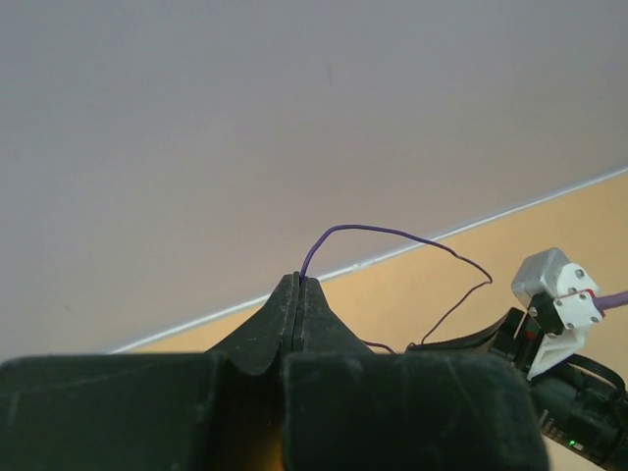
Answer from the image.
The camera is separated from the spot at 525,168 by 0.552 m.
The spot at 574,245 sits 0.558 m from the camera.
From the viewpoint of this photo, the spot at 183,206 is 0.448 m away.
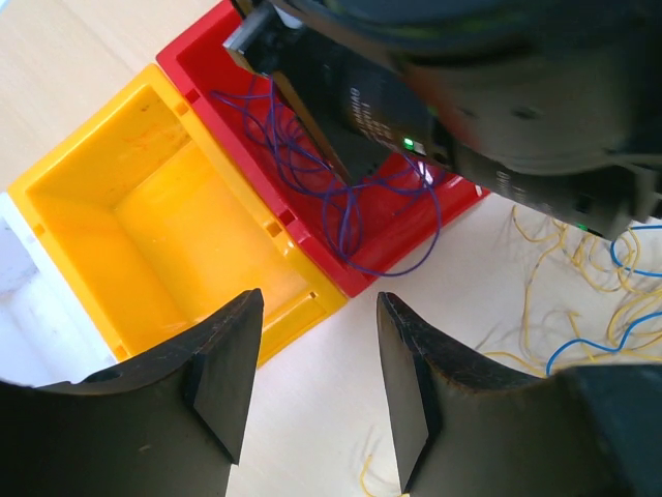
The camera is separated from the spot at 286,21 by 0.127 m.
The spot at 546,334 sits 0.274 m from the camera.
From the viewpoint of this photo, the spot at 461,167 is 0.126 m away.
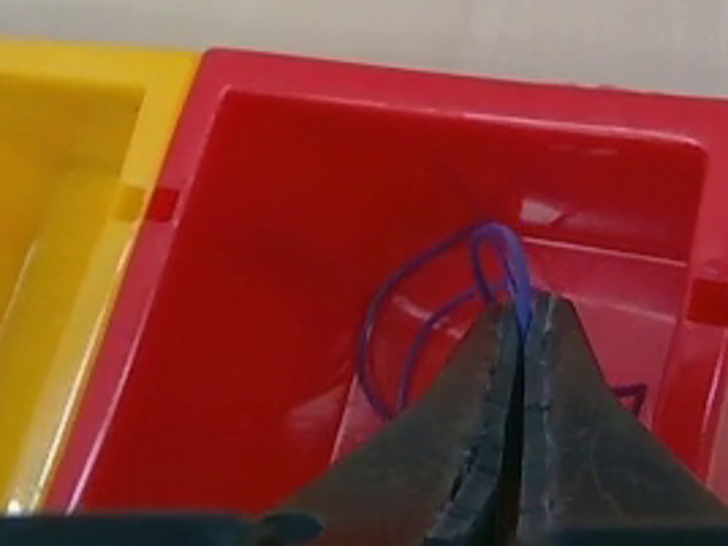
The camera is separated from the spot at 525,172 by 0.206 m.
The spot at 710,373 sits 0.160 m from the camera.
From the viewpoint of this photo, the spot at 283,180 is 0.229 m away.
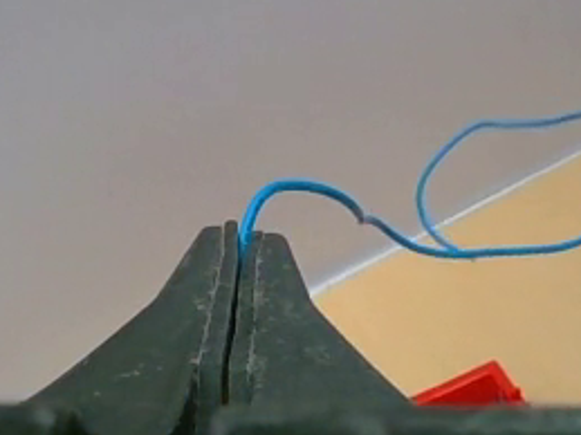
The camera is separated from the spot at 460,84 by 0.784 m.
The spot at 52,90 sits 0.605 m from the camera.
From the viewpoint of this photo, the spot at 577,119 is 0.888 m away.
